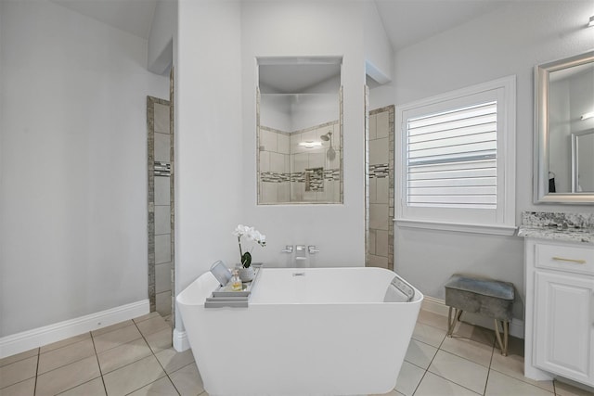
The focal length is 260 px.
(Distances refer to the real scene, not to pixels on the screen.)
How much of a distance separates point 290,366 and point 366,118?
1955 millimetres

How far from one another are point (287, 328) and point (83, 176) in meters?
2.11

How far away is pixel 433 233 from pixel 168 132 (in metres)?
2.87

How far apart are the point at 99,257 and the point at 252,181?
4.92 ft

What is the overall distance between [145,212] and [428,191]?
2.80 m

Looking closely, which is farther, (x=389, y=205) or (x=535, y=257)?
(x=389, y=205)

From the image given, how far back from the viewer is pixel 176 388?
157 cm

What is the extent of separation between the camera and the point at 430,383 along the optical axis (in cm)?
160

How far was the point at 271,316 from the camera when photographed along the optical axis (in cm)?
142

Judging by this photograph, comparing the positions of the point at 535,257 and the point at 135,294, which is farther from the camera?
the point at 135,294

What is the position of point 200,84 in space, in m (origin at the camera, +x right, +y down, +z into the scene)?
(-0.77, -0.90, 2.05)

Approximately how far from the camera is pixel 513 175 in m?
2.04

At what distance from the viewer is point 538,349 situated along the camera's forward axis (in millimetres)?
1592

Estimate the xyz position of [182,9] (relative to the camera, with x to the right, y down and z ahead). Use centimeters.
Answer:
(-87, -142, 194)

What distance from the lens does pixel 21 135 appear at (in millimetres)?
1904

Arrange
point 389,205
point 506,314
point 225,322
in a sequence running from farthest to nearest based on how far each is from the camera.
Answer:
point 389,205 → point 506,314 → point 225,322

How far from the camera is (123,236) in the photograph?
2.39 m

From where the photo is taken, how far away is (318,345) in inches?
56.4

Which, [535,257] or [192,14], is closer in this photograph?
[535,257]

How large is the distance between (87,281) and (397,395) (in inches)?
99.2

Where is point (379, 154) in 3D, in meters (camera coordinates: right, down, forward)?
(0.92, -0.49, 2.88)

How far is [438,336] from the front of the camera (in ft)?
7.01

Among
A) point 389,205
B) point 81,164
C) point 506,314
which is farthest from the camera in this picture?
point 389,205
